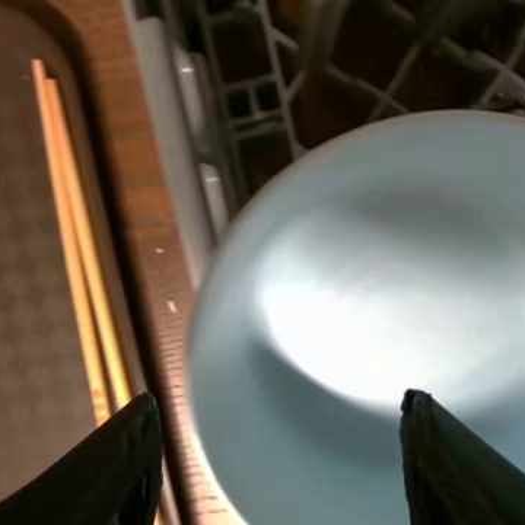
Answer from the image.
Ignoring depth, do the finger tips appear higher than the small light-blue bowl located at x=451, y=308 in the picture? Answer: No.
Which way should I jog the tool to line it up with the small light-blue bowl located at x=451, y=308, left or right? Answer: Hmm, right.
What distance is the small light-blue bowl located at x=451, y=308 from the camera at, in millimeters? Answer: I'd estimate 143 millimetres.
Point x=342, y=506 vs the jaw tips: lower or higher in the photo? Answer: Point x=342, y=506 is lower in the photo.
